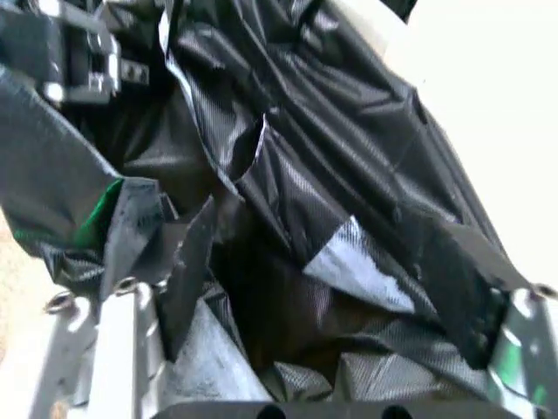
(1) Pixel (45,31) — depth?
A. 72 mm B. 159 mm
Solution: B.
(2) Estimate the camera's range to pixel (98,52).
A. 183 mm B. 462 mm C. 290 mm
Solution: A.
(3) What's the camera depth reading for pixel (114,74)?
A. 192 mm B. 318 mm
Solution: A.
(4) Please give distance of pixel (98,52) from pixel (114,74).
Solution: 13 mm.
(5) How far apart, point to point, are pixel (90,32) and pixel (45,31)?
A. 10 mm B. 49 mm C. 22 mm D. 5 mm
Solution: C.
